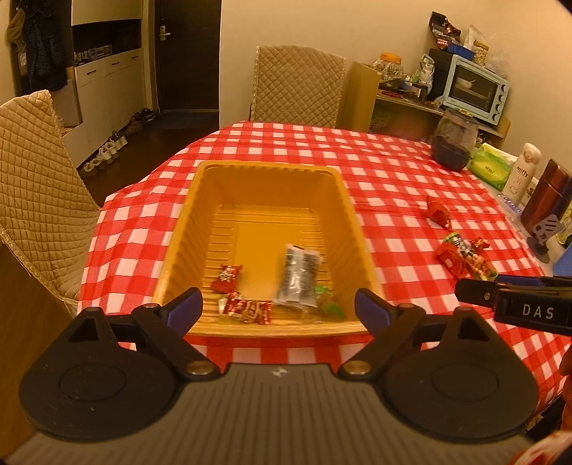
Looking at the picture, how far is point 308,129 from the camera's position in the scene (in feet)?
2.276

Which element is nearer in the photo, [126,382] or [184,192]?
[126,382]

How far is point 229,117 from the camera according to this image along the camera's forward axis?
1.460 m

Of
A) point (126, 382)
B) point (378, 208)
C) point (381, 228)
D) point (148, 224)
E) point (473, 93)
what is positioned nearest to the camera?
point (126, 382)

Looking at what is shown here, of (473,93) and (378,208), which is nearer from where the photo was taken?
(378,208)

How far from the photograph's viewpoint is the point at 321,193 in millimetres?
407

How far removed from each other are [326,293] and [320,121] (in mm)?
1130

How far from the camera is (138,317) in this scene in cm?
8.1

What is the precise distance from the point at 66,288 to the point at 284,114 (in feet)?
3.823

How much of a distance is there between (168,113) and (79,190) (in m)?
2.551

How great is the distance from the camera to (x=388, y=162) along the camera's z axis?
0.589 metres

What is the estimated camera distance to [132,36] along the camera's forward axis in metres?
2.026

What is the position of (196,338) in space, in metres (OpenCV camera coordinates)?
(-0.085, 0.116, 0.248)

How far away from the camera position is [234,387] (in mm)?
52

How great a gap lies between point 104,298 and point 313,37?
4.764 feet

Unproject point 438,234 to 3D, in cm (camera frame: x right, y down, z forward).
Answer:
(28.2, 1.5, 40.9)

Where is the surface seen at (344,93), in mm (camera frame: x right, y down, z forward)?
(386, -777, 1397)

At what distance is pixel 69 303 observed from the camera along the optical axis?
59.3 cm

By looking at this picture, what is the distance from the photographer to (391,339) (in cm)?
7.1

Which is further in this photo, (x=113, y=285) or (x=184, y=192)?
(x=184, y=192)

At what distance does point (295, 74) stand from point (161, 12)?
246.3cm

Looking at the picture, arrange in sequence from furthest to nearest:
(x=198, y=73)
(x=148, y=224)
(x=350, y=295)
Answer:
(x=198, y=73), (x=148, y=224), (x=350, y=295)

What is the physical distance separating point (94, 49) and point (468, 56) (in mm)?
2843
